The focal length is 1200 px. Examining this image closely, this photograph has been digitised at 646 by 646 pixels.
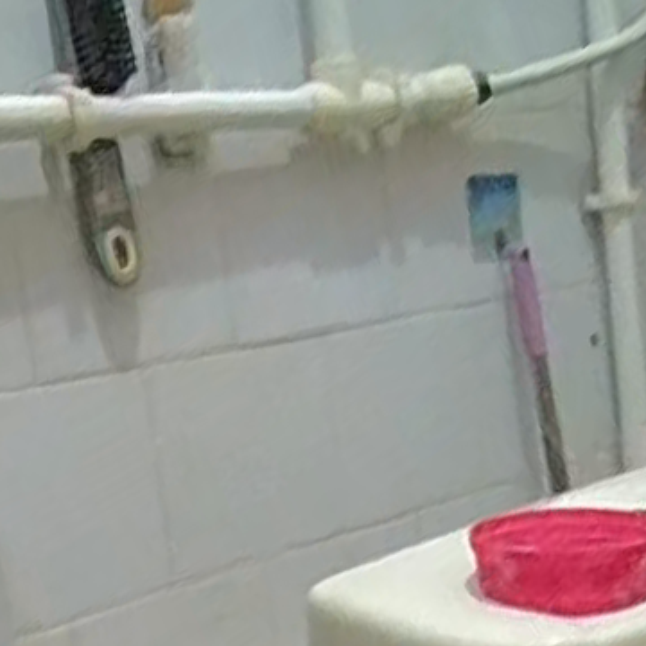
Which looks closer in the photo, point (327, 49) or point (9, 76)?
point (9, 76)

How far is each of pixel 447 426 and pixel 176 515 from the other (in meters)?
0.26

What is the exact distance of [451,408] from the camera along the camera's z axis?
37.67 inches

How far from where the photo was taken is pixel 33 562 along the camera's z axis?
68.4 centimetres

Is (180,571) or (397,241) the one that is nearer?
(180,571)

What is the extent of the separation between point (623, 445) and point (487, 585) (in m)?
0.54

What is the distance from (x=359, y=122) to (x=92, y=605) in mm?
384

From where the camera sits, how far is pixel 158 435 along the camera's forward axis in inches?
31.34

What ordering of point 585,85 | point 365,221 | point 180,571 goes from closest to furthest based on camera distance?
1. point 180,571
2. point 365,221
3. point 585,85

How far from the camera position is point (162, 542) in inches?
31.09

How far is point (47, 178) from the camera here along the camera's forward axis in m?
0.74

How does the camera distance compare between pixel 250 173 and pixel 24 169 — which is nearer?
pixel 24 169

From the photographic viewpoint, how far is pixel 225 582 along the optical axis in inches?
32.33

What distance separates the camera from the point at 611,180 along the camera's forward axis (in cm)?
106.5

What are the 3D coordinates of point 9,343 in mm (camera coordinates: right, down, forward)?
(-189, 12, 718)

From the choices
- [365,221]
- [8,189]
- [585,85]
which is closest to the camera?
[8,189]

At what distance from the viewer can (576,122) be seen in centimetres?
106.8

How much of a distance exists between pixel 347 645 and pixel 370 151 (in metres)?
0.41

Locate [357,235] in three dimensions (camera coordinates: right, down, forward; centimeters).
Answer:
(2.6, -6.5, 90.2)

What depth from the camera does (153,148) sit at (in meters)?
0.78

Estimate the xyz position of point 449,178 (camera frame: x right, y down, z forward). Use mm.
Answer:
(99, -113, 950)

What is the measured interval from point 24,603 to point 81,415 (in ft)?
0.44

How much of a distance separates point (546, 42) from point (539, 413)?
0.33m
